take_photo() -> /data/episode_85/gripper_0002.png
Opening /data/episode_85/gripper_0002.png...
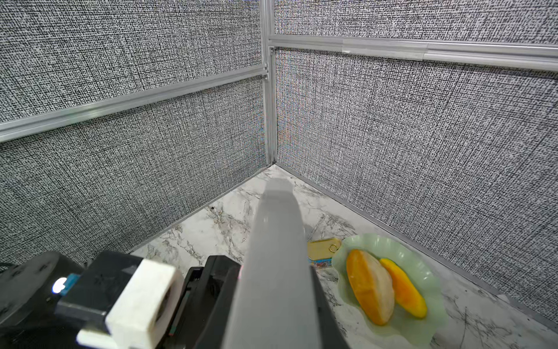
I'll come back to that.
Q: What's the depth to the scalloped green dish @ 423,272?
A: 464 millimeters or so.
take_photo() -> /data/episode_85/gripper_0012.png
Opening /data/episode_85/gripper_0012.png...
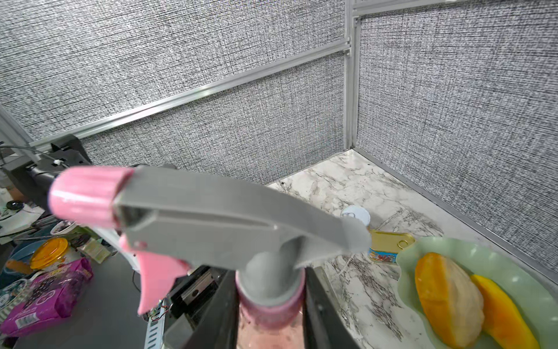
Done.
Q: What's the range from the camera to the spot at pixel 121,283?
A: Roughly 589 millimeters.
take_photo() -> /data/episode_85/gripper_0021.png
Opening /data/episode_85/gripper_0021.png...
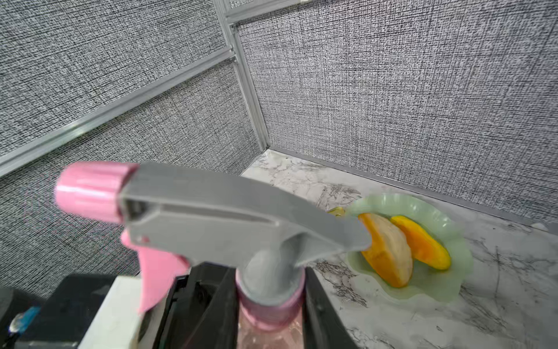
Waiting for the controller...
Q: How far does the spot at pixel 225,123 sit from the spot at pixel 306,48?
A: Approximately 384 millimeters.
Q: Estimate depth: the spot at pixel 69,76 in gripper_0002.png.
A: The depth is 422 millimeters.
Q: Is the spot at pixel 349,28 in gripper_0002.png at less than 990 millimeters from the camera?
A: Yes
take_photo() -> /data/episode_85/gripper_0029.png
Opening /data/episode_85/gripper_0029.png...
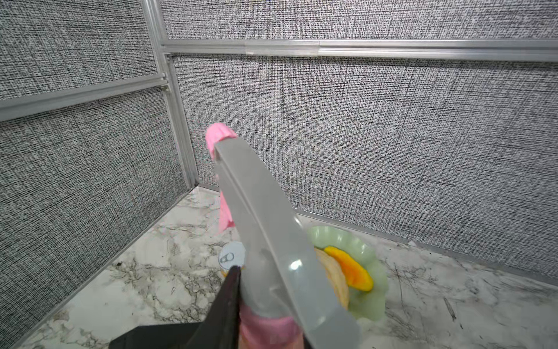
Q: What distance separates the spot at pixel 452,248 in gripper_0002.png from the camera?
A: It's roughly 530 millimeters from the lens.
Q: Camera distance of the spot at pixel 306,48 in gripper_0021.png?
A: I'd estimate 541 millimeters.
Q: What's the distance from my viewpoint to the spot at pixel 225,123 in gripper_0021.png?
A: 764 millimeters, roughly.
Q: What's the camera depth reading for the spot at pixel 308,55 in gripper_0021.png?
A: Roughly 550 millimeters.
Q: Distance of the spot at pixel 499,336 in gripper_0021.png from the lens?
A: Somewhere near 319 millimeters.
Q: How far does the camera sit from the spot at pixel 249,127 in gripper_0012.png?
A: The depth is 732 millimeters.
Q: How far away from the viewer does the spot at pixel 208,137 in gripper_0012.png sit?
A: Approximately 700 millimeters.
